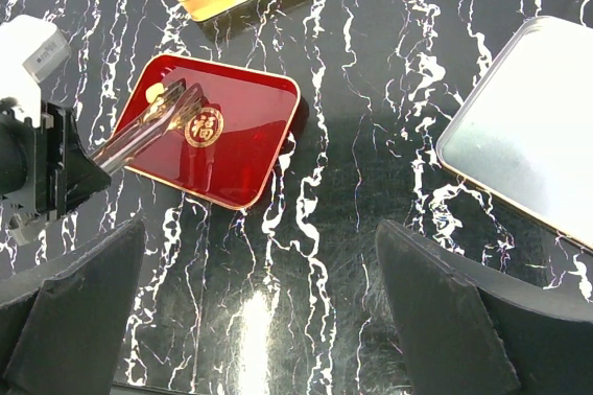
To be horizontally centred in the photo, the gold emblem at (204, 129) would need to move right.
The gripper backs away from the glossy red tray at (220, 158) by moving to the right.
